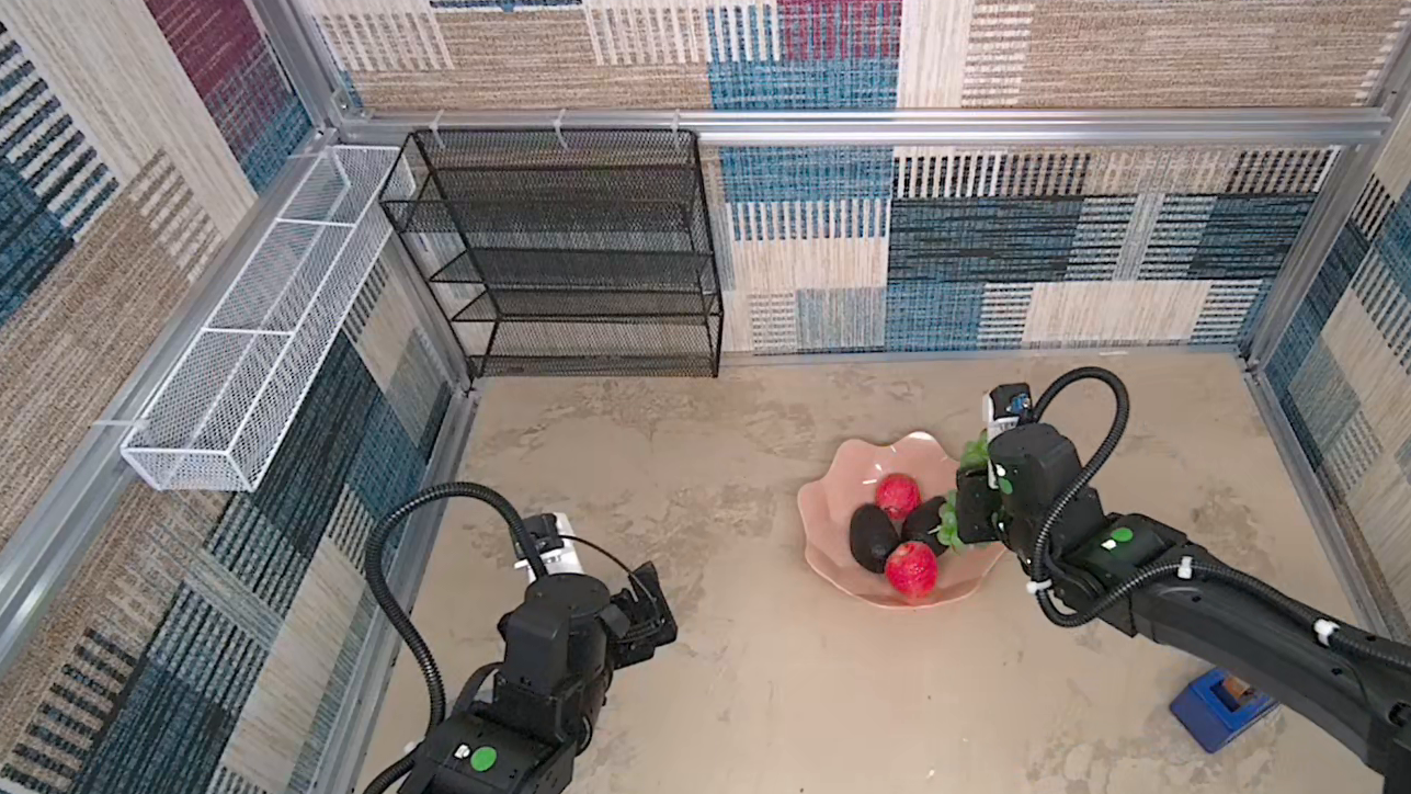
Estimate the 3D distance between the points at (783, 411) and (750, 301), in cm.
16.8
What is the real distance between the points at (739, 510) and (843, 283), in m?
0.357
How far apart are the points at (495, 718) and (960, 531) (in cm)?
42.0
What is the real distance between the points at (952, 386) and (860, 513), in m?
0.281
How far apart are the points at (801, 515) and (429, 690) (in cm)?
48.4
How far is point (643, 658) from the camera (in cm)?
69.1
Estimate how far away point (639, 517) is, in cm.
105.7
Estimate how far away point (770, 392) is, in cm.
121.2
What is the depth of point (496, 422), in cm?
116.4
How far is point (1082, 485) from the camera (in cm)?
62.9
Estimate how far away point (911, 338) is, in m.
1.264
